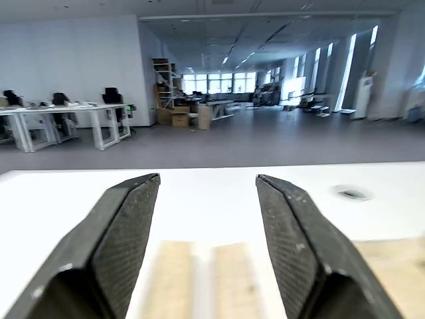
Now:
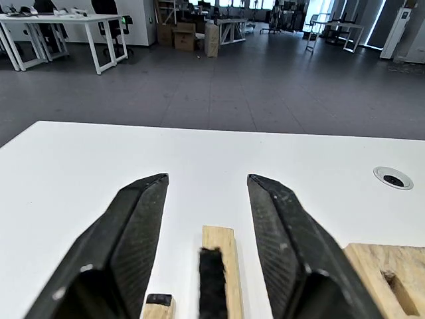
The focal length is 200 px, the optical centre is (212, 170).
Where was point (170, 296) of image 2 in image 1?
hidden
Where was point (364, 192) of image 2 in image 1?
[322, 205]
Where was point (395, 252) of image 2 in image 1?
hidden
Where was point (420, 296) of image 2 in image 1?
hidden
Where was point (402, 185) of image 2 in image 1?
[360, 197]
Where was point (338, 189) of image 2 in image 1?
hidden
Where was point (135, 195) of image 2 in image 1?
on the gripper
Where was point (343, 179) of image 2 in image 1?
hidden
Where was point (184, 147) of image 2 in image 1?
hidden
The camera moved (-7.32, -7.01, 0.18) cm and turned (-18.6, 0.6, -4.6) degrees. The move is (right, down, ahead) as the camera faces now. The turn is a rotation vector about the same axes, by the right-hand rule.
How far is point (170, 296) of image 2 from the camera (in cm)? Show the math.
Match in image 1: hidden, so can't triangulate
Estimated depth ≈ 18.2 cm
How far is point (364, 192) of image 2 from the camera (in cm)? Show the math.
Match in image 1: (322, 205)
Lens distortion: small
Corrected for the turn = (322, 205) rotated by (18.6, -0.6, 4.6) degrees = (318, 148)
Disparity in x = 318 - 364 = -46 px
Pixels from centre = 318 - 212 = 106 px
Depth = (focal length × move right - pixels from centre × move ahead) / disparity = (200 × (-7.32) - 106 × 0.18) / (-46) = (-1464 - 19.08) / (-46) = -1483.08 / (-46) = 32.2 cm
